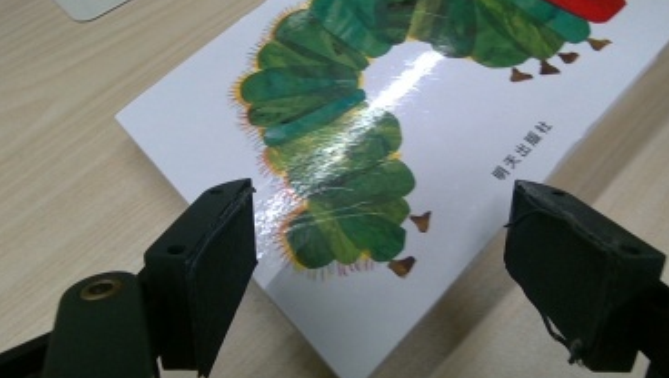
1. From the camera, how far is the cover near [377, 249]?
99 mm
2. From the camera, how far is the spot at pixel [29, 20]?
215 mm
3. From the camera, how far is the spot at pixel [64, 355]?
51 mm
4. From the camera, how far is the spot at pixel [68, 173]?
162 mm
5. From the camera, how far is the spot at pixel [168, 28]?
203 mm
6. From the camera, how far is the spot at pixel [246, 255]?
90 mm
